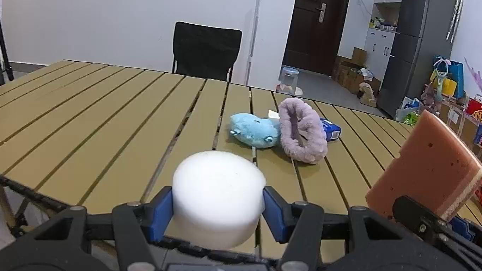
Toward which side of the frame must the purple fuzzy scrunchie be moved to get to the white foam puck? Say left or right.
left

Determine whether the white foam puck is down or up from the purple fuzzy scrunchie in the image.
down

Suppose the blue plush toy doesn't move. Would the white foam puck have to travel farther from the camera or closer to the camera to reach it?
farther

